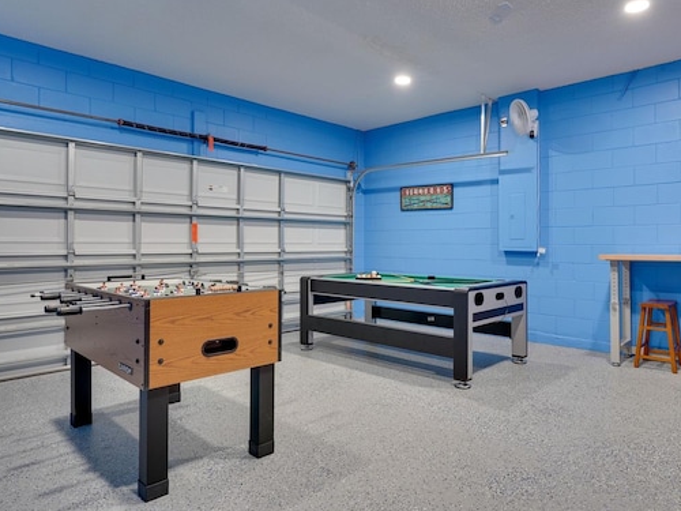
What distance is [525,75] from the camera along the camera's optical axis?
465 cm

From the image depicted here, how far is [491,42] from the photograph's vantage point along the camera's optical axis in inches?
155

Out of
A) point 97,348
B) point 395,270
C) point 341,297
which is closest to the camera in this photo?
point 97,348

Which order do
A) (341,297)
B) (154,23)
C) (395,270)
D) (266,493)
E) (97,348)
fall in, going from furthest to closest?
(395,270) > (341,297) > (154,23) > (97,348) > (266,493)

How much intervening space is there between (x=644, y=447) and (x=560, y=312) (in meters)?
2.70

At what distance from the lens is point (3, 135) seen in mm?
3966

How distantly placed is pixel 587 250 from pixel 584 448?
2919 mm

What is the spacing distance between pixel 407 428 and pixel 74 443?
1.88 metres

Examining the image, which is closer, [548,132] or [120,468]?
[120,468]

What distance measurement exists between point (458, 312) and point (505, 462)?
1.37 meters

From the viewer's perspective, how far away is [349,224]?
6.82 meters

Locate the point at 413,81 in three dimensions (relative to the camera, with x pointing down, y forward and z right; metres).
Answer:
(-1.90, 4.95, 0.80)

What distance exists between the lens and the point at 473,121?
18.7 feet

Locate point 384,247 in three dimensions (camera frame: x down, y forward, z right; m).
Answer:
(-0.12, 6.77, 0.67)

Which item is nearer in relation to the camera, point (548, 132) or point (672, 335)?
point (672, 335)

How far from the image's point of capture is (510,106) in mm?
4918

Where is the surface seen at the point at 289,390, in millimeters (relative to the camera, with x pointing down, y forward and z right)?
(1015, 3466, -378)

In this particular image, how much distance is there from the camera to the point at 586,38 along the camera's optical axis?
149 inches

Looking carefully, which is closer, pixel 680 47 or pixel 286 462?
pixel 286 462

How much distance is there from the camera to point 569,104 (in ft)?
15.9

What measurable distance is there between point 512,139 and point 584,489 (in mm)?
4127

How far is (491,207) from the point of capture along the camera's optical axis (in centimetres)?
557

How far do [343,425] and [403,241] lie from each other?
403cm
